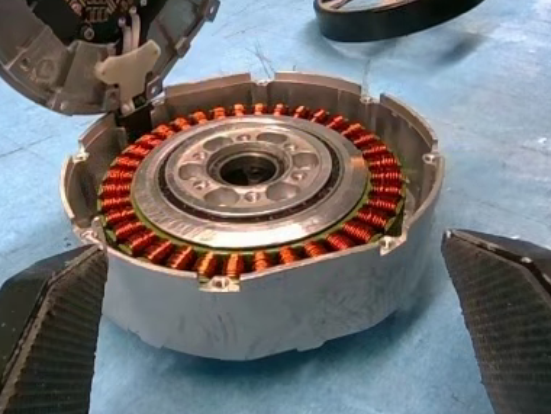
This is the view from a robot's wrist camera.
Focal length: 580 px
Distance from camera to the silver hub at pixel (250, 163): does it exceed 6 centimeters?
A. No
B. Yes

B

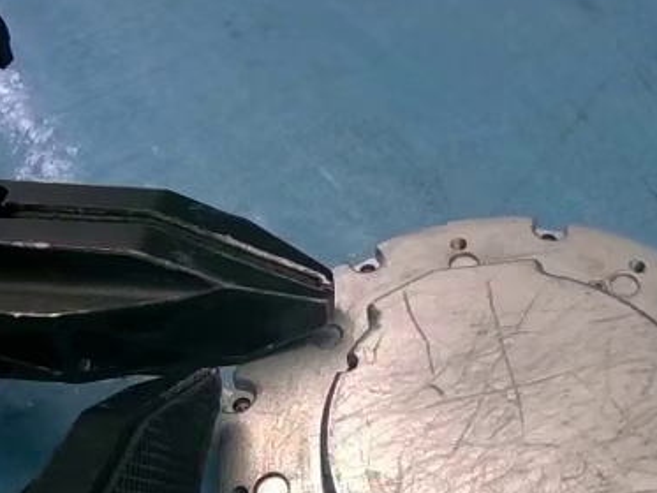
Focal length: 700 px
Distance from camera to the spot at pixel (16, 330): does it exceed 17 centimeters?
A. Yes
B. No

B

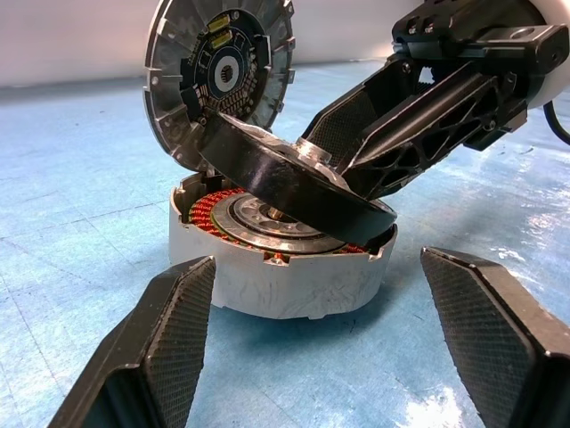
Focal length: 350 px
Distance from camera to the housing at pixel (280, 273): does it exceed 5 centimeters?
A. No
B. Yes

B

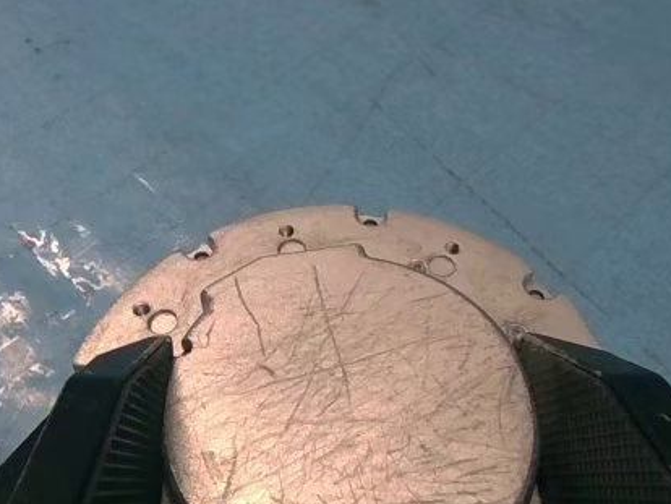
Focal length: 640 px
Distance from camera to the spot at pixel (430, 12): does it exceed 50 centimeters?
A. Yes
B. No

B

